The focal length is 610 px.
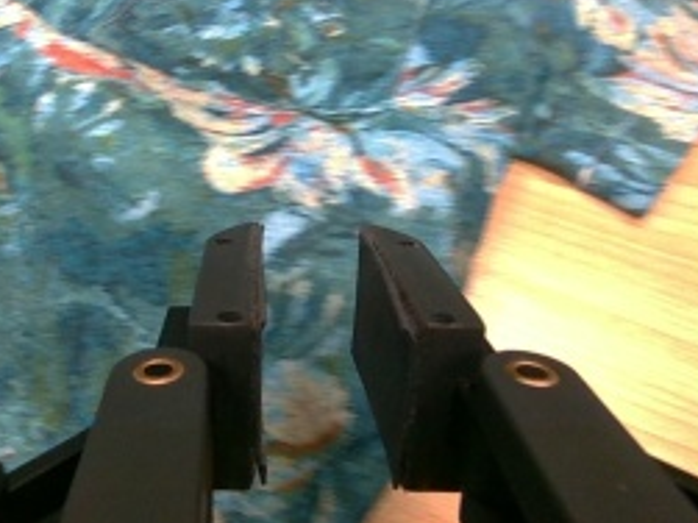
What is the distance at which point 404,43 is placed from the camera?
0.717 ft

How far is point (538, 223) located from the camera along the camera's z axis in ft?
0.621

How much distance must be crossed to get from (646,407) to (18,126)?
193 mm

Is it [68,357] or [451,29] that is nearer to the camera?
[68,357]

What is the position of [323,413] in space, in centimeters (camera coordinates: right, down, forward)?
(-0.7, 3.7, 15.0)

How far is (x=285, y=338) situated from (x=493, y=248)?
0.220 ft

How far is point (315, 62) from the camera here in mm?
206

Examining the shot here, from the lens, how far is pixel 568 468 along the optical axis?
0.195 feet

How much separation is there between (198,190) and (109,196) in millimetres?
26

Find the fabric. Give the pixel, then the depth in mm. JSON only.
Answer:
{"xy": [15, 151], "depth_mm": 169}

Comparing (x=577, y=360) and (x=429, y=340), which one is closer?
(x=429, y=340)

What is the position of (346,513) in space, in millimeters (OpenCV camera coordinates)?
(-1, 57, 141)

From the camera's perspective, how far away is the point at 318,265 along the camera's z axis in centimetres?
16.9

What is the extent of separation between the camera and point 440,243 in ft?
0.589

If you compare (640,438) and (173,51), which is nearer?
(640,438)

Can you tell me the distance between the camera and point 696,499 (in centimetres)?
7.0

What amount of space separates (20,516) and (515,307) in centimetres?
14.0

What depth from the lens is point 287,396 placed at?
0.492 ft
